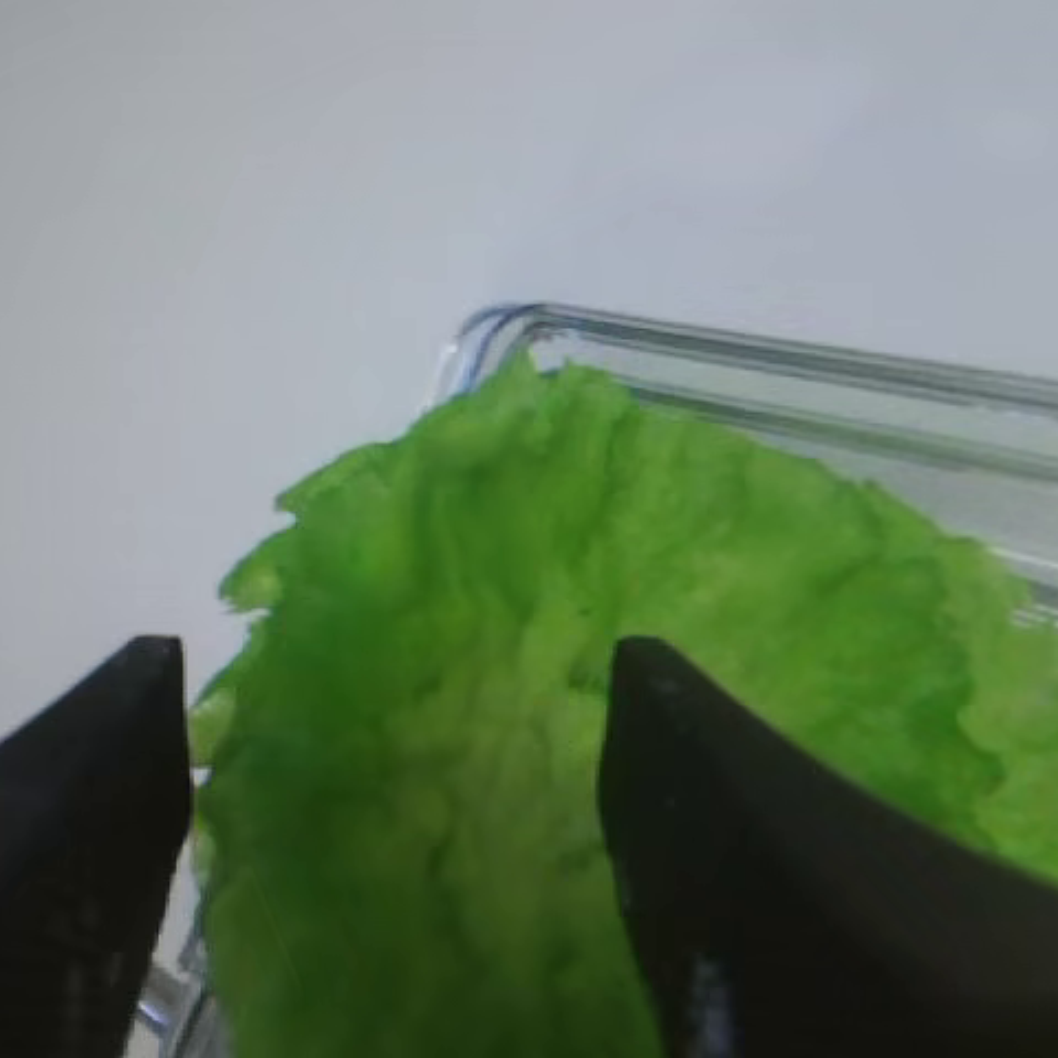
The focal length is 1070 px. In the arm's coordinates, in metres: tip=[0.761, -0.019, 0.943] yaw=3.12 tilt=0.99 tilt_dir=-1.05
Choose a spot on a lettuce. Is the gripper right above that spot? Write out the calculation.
Lettuce: at (408, 882)
Going straight down, the gripper lands at: (731, 818)
Offset right in the picture ~ -0.020 m
Offset up in the picture ~ -0.014 m
Picture right, in the arm's axes = (cos(yaw), sin(yaw)) = (cos(3.12), sin(3.12)) = (-1.000, 0.022)
Picture up, in the arm's axes = (-sin(yaw), cos(yaw)) = (-0.022, -1.000)
Move = offset right * picture right + offset up * picture up = -0.020 * (-1.000, 0.022) + (-0.014) * (-0.022, -1.000) = (0.020, 0.014) m
Target = tip + move = (0.761, -0.019) + (0.020, 0.014) = (0.781, -0.005) m
Length of the move = sqrt(0.020**2 + 0.014**2) = 0.024 m
Lined up (within 0.02 m)? 0.024 >= 0.02, so no
